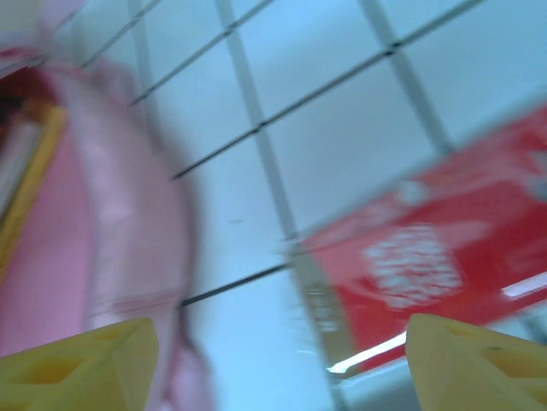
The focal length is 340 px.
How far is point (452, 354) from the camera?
69 mm

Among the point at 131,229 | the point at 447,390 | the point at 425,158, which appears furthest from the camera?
the point at 131,229

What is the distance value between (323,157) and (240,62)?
0.375 ft

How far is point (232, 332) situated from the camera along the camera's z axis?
0.732 ft

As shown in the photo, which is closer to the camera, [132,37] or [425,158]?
[425,158]

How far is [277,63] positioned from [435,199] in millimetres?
150

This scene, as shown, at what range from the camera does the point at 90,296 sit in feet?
0.64

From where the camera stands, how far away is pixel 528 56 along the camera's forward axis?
6.63 inches

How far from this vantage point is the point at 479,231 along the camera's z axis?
0.16 m

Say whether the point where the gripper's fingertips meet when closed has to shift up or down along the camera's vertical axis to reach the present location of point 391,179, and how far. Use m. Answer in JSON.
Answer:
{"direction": "up", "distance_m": 0.051}

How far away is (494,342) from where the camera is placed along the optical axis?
0.07 meters

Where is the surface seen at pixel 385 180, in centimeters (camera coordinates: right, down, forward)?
(6.4, -1.6, 19.2)

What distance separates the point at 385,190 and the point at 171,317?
15.4cm

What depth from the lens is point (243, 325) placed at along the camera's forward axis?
22.0 centimetres

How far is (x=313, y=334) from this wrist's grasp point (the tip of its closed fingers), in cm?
11.2

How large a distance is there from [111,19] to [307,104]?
0.29 m

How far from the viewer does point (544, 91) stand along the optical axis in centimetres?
16.2

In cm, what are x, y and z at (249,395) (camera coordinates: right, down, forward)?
(-1.4, 11.5, 20.9)

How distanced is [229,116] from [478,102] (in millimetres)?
166

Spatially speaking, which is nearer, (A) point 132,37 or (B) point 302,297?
(B) point 302,297

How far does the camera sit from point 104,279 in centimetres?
19.6

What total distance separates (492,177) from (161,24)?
321 mm

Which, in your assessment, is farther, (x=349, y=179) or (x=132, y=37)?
(x=132, y=37)

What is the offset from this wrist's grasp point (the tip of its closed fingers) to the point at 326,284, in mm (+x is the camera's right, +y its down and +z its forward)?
(28, 8, 96)

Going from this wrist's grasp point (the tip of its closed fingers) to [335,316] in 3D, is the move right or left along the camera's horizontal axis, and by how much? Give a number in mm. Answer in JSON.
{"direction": "right", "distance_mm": 32}

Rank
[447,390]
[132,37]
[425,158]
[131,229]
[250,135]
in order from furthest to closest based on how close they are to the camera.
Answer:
1. [132,37]
2. [250,135]
3. [131,229]
4. [425,158]
5. [447,390]

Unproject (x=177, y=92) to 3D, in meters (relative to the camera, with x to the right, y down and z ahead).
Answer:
(-0.085, -0.103, 0.298)
